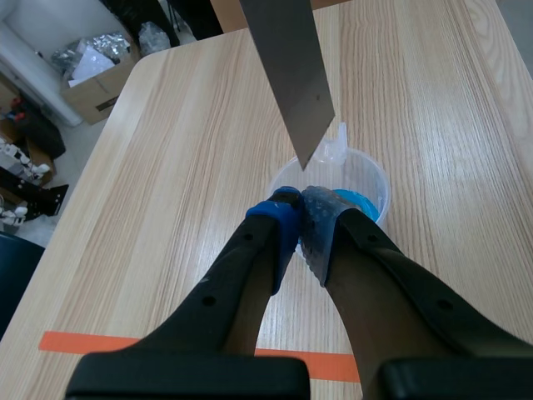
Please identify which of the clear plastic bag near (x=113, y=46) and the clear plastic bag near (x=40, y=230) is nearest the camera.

the clear plastic bag near (x=40, y=230)

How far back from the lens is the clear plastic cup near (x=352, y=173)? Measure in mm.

266 millimeters

